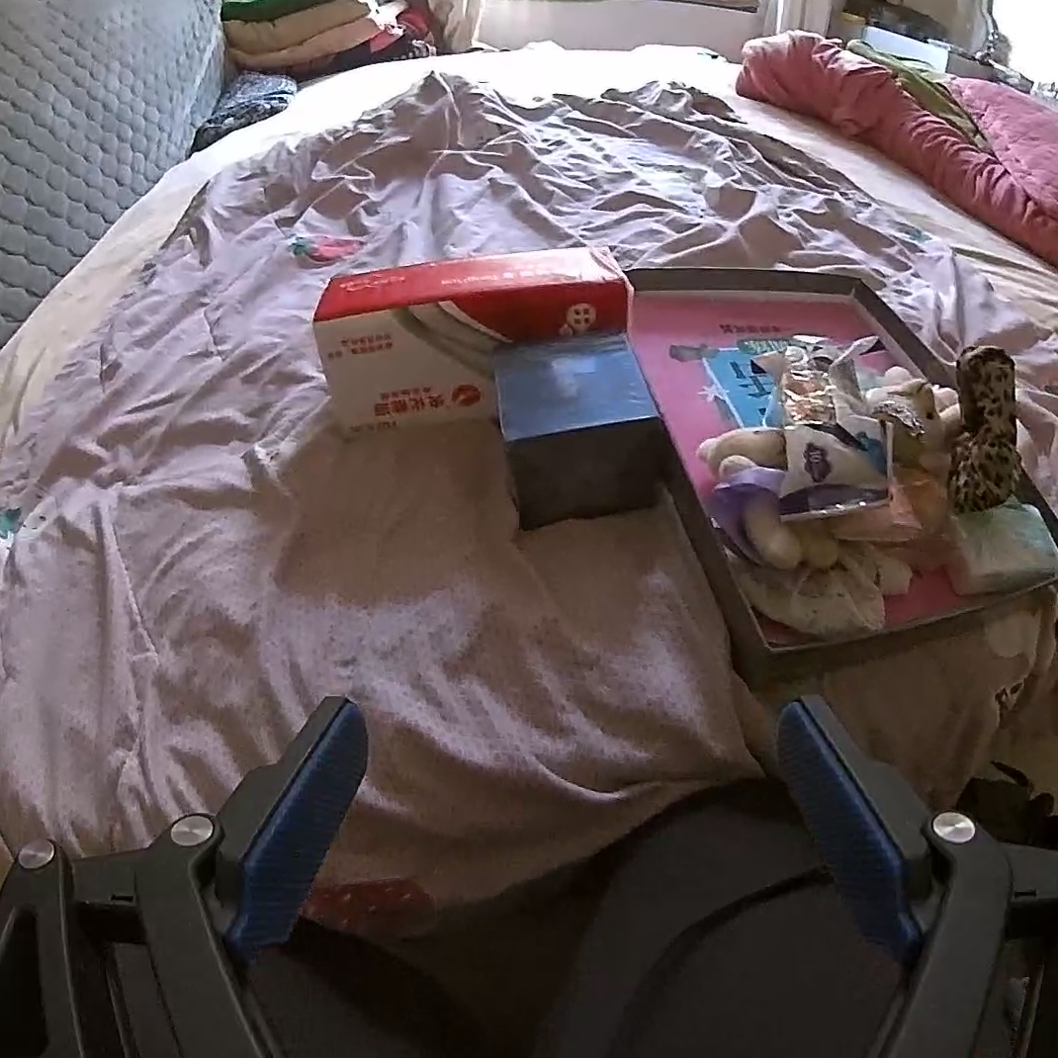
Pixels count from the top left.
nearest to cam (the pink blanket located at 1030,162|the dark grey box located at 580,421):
The dark grey box.
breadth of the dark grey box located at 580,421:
0.073 meters.
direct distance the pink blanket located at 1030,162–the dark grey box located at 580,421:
1.031 meters.
